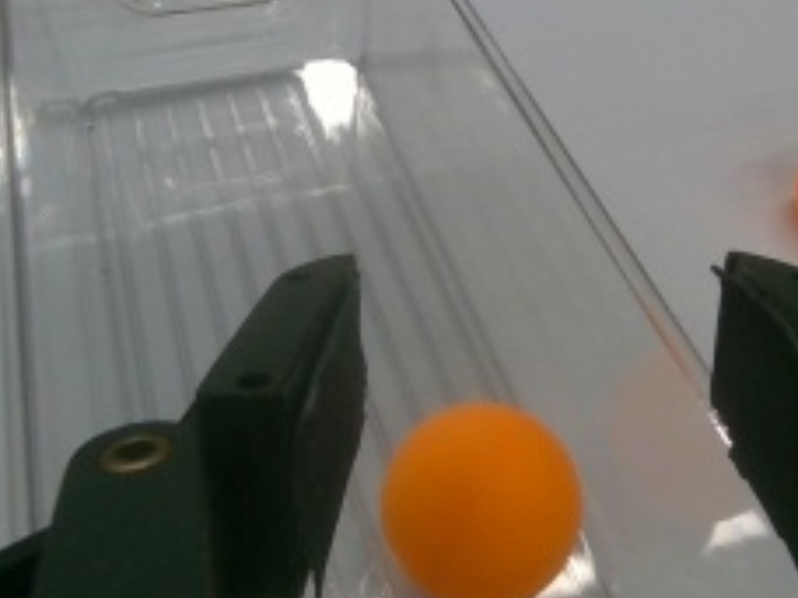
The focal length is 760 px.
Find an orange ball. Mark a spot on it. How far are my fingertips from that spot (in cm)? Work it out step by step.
Where the fingertips would meet: at (530, 316), depth ≈ 11.4 cm
Orange ball: at (484, 480), depth ≈ 14.0 cm
Forward = object depth - fingertip depth = 14.0 - 11.4 = 2.6 cm
Right of the fingertips ≈ -0.6 cm
Down from the fingertips ≈ 3.2 cm
Straight-line distance = √(forward² + right² + down²) = √(2.6² + (-0.6)² + 3.2²) = 4.2 cm
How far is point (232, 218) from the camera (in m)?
0.224
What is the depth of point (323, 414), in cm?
8.2
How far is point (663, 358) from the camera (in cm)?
21.1
